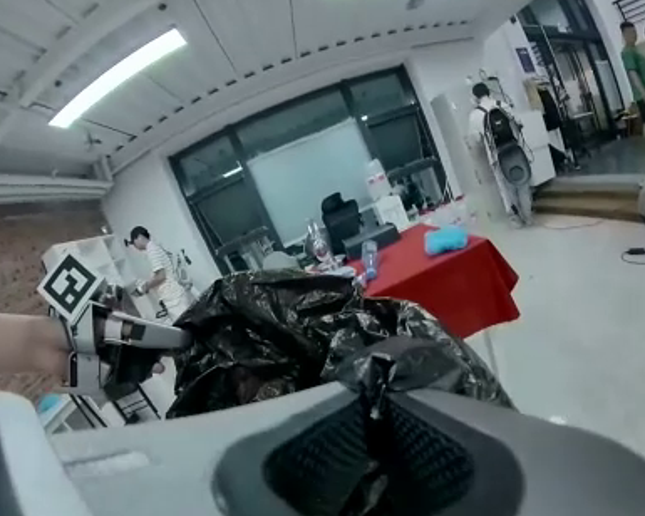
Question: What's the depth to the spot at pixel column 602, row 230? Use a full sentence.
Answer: From where the picture was taken, the spot at pixel column 602, row 230 is about 1402 mm away.

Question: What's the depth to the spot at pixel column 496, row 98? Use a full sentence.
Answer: From where the picture was taken, the spot at pixel column 496, row 98 is about 2380 mm away.

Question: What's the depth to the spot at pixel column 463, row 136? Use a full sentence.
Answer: From where the picture was taken, the spot at pixel column 463, row 136 is about 2500 mm away.

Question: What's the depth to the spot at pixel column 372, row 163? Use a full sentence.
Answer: From where the picture was taken, the spot at pixel column 372, row 163 is about 2708 mm away.

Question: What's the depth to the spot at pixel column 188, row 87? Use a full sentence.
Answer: From where the picture was taken, the spot at pixel column 188, row 87 is about 2380 mm away.

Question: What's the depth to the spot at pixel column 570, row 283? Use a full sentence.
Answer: From where the picture was taken, the spot at pixel column 570, row 283 is about 1189 mm away.

